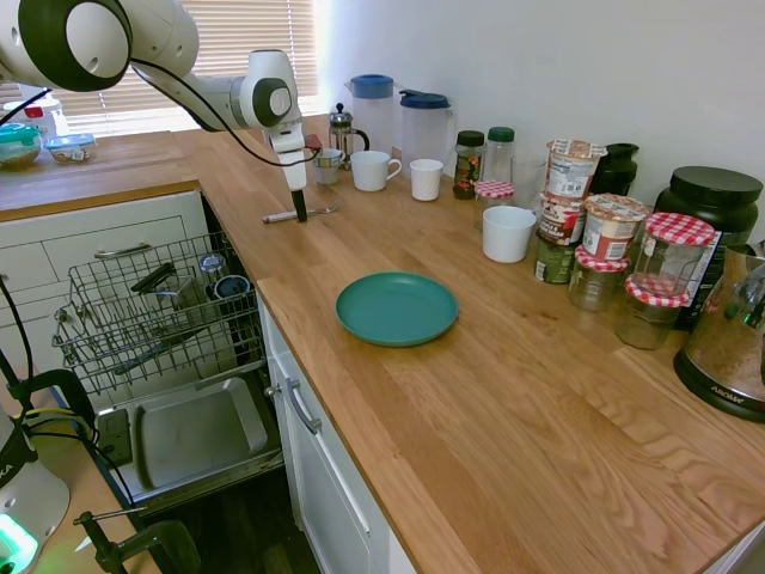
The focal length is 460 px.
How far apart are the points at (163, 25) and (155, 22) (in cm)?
1.1
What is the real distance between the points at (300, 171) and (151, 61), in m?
0.352
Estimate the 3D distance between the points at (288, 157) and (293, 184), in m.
0.054
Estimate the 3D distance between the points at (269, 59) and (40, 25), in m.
0.475
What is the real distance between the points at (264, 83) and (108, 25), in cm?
37.4
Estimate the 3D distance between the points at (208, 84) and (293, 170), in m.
0.211
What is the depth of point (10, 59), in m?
0.462
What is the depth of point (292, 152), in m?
0.918
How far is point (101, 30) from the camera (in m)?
0.458
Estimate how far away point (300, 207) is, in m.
1.020
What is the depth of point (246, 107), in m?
0.816
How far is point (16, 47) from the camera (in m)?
0.449
